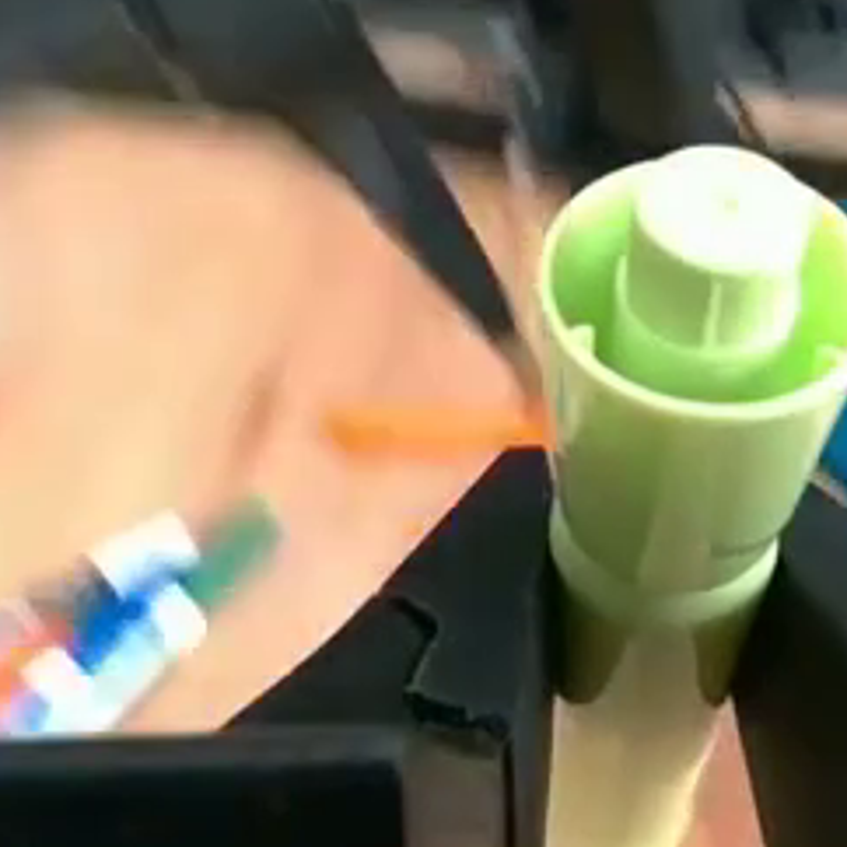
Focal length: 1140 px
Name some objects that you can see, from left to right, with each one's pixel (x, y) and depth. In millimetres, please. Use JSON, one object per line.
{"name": "blue marker", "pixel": [120, 565], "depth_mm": 354}
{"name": "orange marker", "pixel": [362, 432], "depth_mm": 432}

